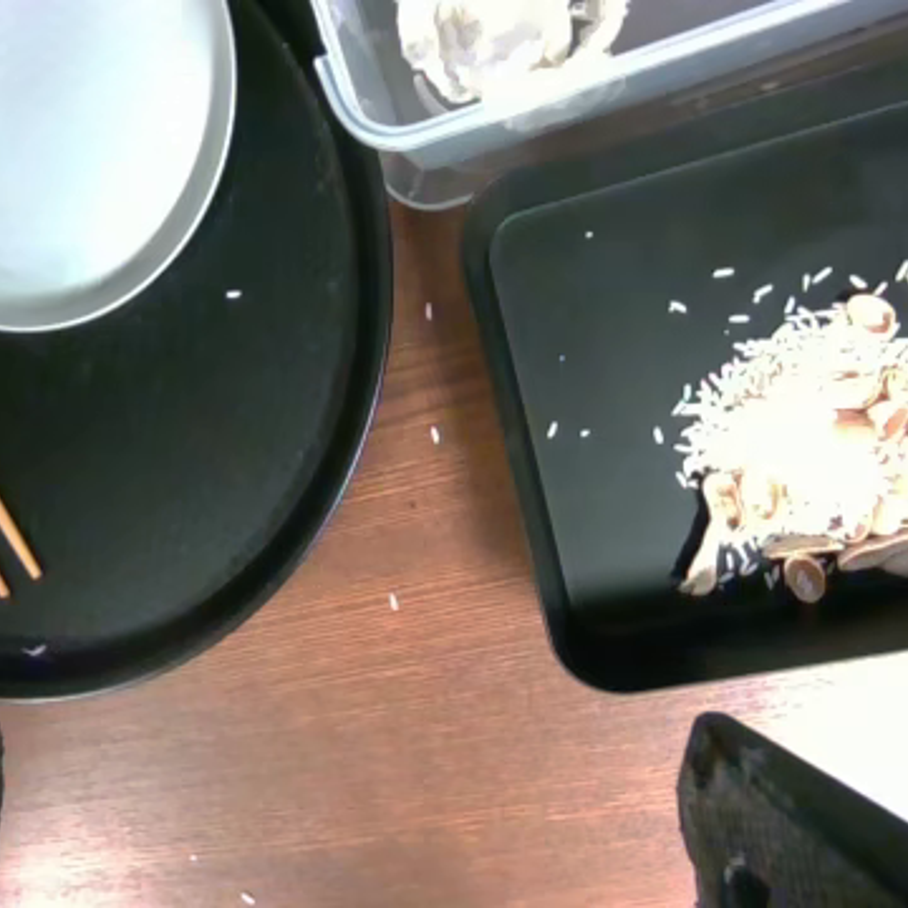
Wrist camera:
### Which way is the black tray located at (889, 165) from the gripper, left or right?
Should be right.

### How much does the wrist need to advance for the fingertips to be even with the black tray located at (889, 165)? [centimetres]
Looks like 22.6 centimetres.

